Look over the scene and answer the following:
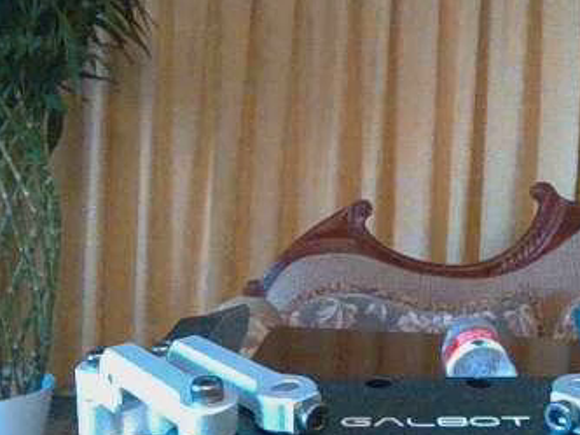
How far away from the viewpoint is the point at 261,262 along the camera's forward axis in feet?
8.860

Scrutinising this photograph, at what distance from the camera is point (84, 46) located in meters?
2.155

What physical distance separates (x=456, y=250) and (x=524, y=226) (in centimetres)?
27.7

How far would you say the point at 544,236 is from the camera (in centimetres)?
206.0

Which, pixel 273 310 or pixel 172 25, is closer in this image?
pixel 273 310

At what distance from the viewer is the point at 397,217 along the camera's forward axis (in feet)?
8.670

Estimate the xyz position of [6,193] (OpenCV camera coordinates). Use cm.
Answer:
(-78.1, -7.3, 202.3)

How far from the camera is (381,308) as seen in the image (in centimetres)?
187.2

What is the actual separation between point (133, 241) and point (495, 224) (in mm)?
1389

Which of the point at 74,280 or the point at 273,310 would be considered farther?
the point at 74,280

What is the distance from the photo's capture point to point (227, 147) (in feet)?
8.818

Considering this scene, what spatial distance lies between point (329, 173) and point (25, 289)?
110.3 centimetres

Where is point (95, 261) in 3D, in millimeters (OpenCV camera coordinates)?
(-732, 160, 2759)

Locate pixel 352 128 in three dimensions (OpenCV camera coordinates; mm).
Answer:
(239, -342, 2617)

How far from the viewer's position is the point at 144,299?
276.1cm

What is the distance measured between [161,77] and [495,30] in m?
1.293

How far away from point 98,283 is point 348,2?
1.439m

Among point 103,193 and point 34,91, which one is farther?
point 103,193

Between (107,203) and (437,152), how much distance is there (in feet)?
4.203

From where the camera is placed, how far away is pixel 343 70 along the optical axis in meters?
2.599

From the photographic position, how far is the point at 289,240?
265.7 cm
